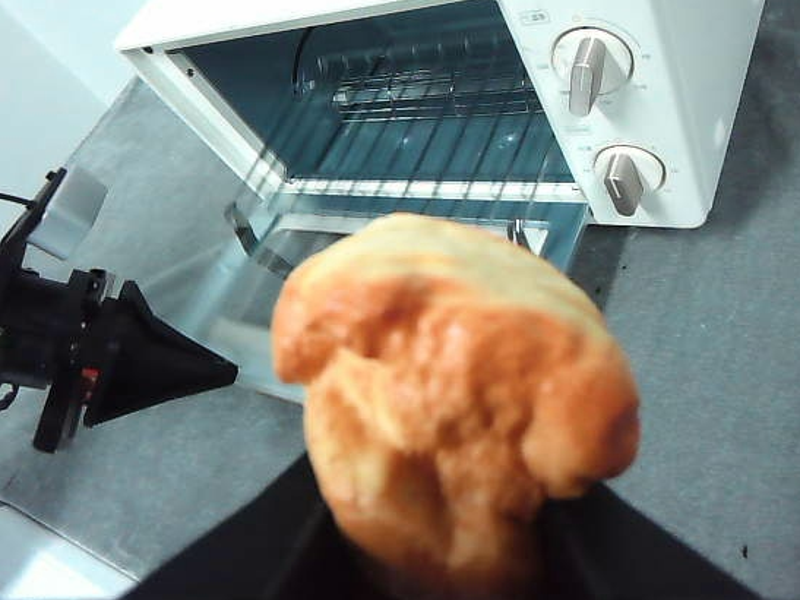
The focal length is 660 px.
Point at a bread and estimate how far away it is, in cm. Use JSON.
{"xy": [458, 398], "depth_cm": 7.6}
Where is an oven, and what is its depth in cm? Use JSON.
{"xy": [654, 3], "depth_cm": 26.2}
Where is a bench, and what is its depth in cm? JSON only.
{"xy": [770, 398], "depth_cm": 32.9}
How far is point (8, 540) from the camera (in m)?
0.52
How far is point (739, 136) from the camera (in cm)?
42.4
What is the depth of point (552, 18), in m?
0.28
